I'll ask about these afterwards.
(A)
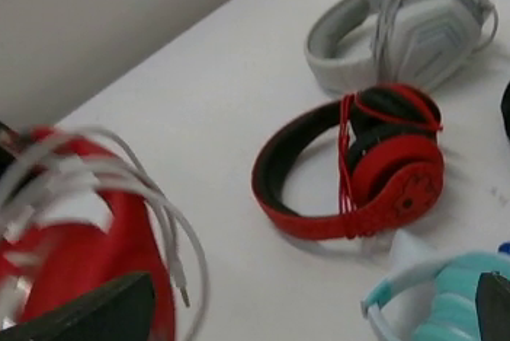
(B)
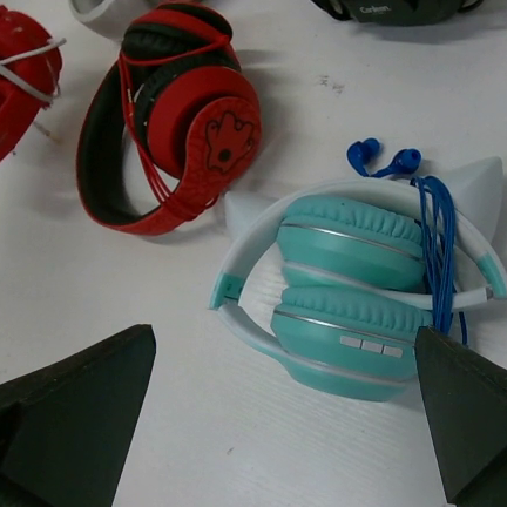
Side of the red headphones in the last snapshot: left.
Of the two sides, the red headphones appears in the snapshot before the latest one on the right.
